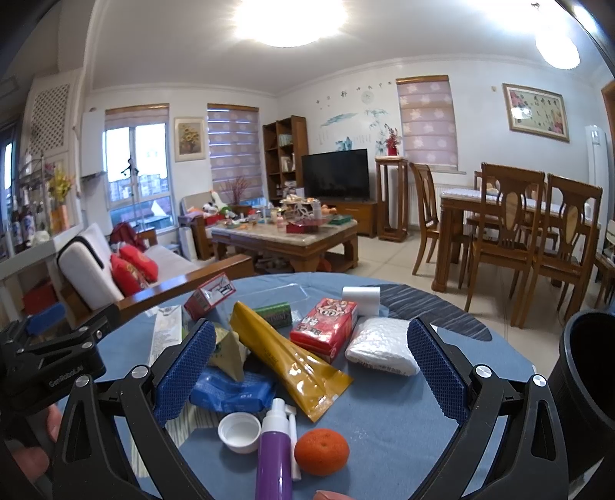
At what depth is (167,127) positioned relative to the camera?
8.964 feet

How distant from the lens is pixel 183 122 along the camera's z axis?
9.527ft

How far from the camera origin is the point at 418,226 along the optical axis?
3168 millimetres

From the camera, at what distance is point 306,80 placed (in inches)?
135.23

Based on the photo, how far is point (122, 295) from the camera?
0.836 meters

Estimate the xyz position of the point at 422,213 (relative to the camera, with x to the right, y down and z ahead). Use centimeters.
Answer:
(93.0, -36.6, 178.2)

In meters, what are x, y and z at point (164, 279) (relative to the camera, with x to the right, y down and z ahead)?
(-1.005, 0.150, 1.434)

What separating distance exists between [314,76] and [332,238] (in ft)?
10.797

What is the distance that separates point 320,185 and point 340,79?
1.930 metres

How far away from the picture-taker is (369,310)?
259 millimetres

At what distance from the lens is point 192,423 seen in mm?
159

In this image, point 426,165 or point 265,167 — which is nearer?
point 426,165

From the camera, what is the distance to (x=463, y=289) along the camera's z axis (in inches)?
66.75

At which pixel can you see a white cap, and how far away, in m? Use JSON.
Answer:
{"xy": [239, 431], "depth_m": 0.143}

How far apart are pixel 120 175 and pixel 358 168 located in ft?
11.199

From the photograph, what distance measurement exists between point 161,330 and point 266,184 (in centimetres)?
446.3

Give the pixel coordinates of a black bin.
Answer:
[588, 389]

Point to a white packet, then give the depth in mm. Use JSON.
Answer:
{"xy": [383, 346], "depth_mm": 194}

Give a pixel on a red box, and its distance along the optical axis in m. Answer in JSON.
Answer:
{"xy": [325, 325], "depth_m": 0.227}

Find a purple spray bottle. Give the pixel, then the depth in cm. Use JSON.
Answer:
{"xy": [275, 450], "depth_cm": 11.5}

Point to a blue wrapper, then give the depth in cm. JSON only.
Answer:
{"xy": [231, 390], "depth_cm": 17.0}

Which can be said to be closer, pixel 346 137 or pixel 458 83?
pixel 458 83
